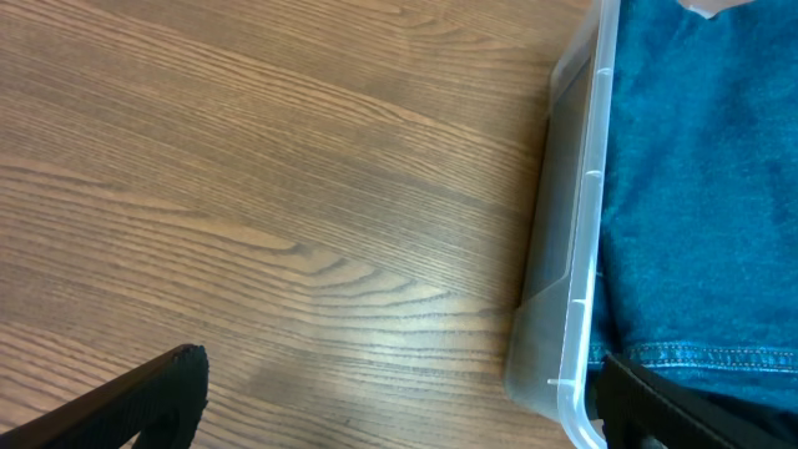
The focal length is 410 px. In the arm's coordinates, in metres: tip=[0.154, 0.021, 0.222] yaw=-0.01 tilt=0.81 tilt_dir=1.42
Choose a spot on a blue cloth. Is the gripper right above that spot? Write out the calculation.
Blue cloth: at (696, 311)
Going straight down, the gripper lands at: (352, 368)
Gap right in the picture: about 0.201 m
Gap up in the picture: about 0.034 m
Picture right, in the arm's axes = (cos(yaw), sin(yaw)) = (cos(-0.01), sin(-0.01)) = (1.000, -0.010)
Picture up, in the arm's axes = (-sin(yaw), cos(yaw)) = (0.010, 1.000)
Move = gap right * picture right + gap up * picture up = 0.201 * (1.000, -0.010) + 0.034 * (0.010, 1.000) = (0.201, 0.032) m
Target = tip + move = (0.154, 0.021) + (0.201, 0.032) = (0.355, 0.053) m
Distance to move = sqrt(0.201^2 + 0.032^2) = 0.204 m
Lined up (within 0.02 m)? 0.204 >= 0.02, so no
